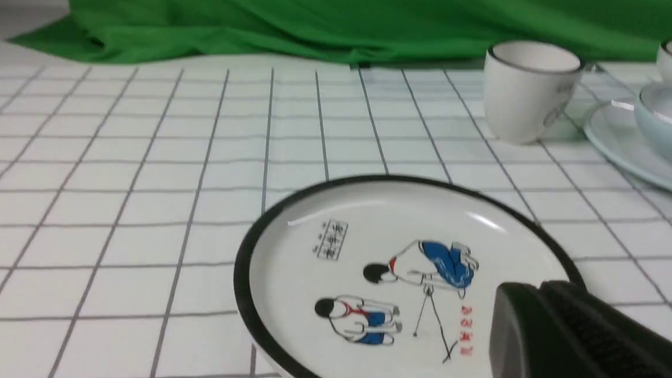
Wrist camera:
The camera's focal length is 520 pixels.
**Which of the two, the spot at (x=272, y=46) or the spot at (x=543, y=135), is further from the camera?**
spot at (x=272, y=46)

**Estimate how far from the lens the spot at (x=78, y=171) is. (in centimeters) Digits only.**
38.5

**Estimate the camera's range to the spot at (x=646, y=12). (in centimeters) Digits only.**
60.6

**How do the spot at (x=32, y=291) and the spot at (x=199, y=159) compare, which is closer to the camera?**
spot at (x=32, y=291)

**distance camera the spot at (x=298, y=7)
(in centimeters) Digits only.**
57.7

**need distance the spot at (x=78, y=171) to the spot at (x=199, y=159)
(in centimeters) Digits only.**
8.6

